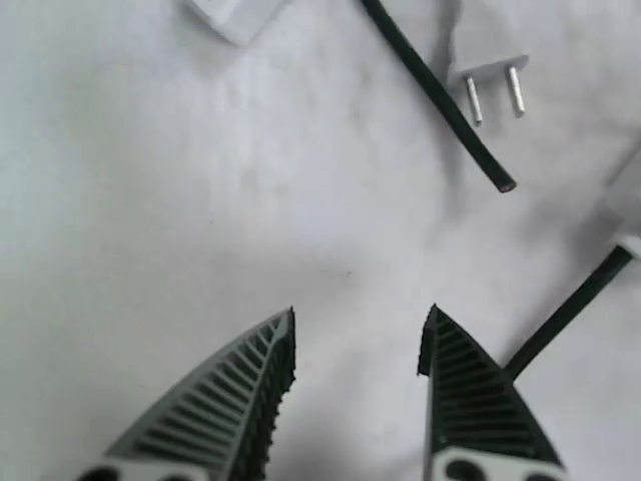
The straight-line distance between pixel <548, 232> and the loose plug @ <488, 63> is 5.4 cm.
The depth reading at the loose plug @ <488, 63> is 13.1 cm.
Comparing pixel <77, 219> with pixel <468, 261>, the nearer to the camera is pixel <468, 261>.
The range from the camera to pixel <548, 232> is 14.0 cm.
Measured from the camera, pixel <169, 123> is 15.9 cm away.
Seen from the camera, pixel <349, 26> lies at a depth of 14.6 cm.
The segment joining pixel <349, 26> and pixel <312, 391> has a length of 12.2 cm.
